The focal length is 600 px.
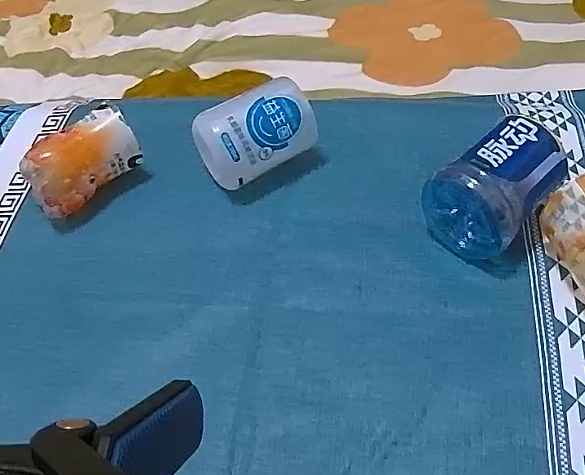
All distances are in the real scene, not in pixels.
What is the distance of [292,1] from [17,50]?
525mm

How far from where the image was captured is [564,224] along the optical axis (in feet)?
1.122

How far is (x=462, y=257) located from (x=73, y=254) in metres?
0.278

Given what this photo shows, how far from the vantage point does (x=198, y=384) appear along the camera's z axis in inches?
13.88

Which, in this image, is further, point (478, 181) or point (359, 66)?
point (359, 66)

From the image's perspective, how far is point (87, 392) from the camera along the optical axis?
0.357 meters

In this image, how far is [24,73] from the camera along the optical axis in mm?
971

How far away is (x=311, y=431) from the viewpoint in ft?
1.067

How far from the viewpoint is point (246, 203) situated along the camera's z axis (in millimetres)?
442

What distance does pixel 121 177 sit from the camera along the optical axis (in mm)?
480

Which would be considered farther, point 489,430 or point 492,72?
point 492,72

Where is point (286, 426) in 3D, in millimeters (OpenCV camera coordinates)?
(-5, 104, 328)

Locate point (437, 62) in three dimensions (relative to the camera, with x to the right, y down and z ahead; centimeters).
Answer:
(20.5, -25.5, 84.3)

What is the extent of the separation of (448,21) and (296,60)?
0.836 ft

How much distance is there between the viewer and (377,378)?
341mm

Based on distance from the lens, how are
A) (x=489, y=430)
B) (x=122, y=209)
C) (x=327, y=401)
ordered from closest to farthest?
(x=489, y=430)
(x=327, y=401)
(x=122, y=209)

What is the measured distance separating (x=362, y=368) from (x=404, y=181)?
0.505 feet

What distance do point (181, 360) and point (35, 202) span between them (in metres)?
0.210

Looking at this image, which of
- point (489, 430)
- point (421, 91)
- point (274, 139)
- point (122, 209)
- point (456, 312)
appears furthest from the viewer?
point (421, 91)

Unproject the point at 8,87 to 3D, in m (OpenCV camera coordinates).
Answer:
(-0.496, -0.253, 0.949)

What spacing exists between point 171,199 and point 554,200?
273 mm

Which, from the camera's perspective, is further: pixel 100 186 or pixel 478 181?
pixel 100 186

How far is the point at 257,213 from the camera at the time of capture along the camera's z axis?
1.426 ft
